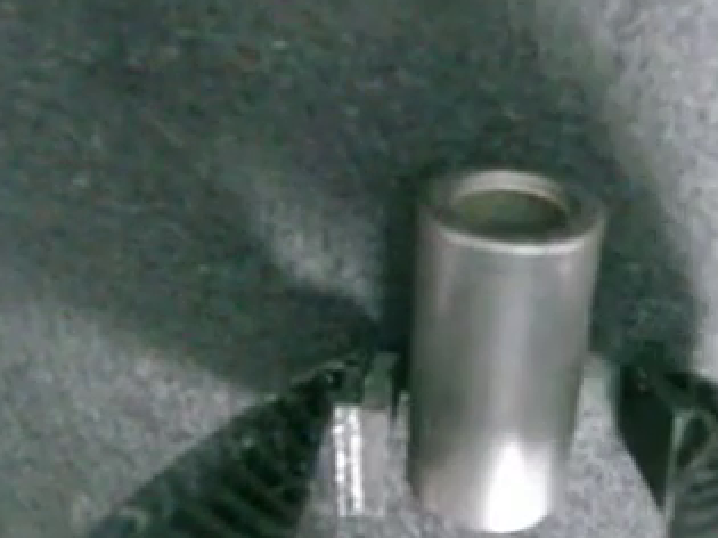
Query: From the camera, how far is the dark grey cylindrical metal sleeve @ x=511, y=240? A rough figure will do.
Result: 0.12 m
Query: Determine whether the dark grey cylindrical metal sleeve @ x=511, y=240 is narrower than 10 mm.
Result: nope
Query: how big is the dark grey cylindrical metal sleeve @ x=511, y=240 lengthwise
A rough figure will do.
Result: 0.05 m
